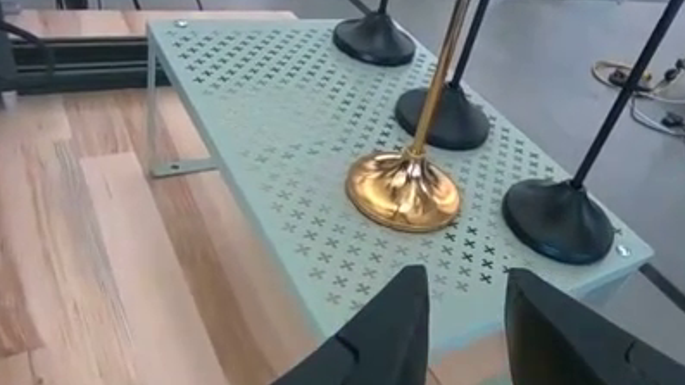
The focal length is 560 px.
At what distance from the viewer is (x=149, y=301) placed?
0.403 meters

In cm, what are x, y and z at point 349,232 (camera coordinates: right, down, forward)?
(0.4, 2.0, 28.8)

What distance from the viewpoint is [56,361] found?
0.358 meters

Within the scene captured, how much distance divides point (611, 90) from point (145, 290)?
297.8cm

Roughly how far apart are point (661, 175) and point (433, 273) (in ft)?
8.124

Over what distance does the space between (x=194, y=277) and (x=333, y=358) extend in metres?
0.373

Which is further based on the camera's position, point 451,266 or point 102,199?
point 102,199

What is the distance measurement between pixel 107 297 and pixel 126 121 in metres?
0.210

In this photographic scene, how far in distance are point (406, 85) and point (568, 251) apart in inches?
7.36

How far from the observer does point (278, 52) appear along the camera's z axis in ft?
1.393

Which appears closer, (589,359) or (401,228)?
(589,359)

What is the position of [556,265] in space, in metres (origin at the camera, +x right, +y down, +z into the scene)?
(0.117, 0.040, 0.293)

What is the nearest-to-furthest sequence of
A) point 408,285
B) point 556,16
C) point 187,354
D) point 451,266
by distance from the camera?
point 408,285, point 451,266, point 187,354, point 556,16

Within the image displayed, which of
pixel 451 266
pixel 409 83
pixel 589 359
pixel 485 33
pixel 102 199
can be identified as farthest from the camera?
pixel 485 33

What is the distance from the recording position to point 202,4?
2.773 metres

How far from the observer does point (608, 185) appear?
2187 mm

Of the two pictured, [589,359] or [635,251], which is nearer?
[589,359]

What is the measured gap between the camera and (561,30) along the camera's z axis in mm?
3422

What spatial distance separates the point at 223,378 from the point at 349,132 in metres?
0.175

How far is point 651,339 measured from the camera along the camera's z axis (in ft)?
5.191

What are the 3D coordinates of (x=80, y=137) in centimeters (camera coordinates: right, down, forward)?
(-22.9, -4.9, 52.6)

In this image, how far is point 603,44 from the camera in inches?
133.28

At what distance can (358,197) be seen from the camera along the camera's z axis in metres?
0.302
